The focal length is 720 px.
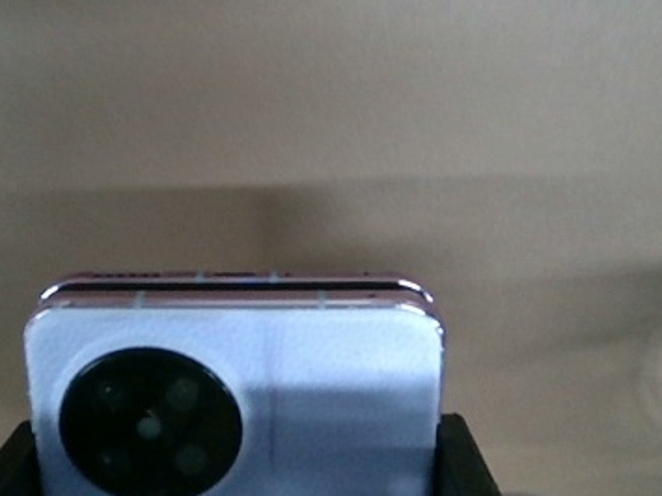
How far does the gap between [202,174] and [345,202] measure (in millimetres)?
40

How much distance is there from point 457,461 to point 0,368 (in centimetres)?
14.4

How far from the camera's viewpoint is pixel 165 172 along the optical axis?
0.192 metres

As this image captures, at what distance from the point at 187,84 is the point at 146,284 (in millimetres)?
69

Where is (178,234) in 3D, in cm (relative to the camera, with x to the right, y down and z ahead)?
(-4.3, -0.4, 20.0)

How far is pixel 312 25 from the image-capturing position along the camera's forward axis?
17.8cm

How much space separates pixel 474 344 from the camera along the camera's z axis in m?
0.222

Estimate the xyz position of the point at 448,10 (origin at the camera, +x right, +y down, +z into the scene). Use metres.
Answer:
(0.030, -0.060, 0.179)

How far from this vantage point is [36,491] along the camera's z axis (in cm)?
14.1

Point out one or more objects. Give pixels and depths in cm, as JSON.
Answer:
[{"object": "phone", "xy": [325, 398], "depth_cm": 13.3}]

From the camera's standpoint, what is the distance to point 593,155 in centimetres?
19.9

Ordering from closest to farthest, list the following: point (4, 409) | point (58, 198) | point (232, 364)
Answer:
point (232, 364) → point (58, 198) → point (4, 409)

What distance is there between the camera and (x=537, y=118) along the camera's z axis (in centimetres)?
19.3

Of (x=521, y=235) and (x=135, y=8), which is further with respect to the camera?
(x=521, y=235)

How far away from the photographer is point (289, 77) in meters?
0.184

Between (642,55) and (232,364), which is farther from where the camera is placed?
(642,55)

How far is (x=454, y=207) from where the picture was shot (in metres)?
0.203

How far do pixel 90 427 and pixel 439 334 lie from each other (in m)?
0.065
